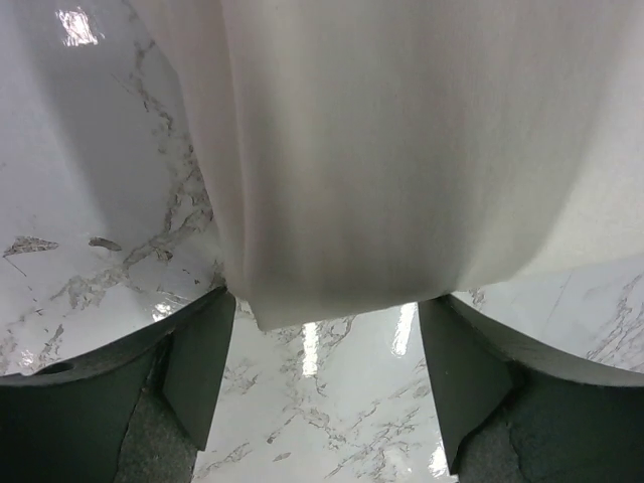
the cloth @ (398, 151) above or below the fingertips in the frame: above
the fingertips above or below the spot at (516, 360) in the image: above
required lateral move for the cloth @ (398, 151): right
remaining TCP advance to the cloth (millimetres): 27
